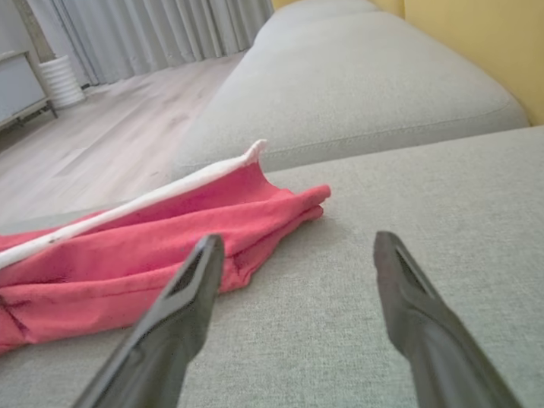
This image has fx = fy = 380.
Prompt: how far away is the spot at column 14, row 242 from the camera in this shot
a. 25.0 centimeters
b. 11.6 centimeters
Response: a.

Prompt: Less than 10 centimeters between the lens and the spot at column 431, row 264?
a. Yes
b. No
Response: b.

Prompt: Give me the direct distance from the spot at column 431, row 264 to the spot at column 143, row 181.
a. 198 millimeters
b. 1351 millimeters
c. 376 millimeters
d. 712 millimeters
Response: b.

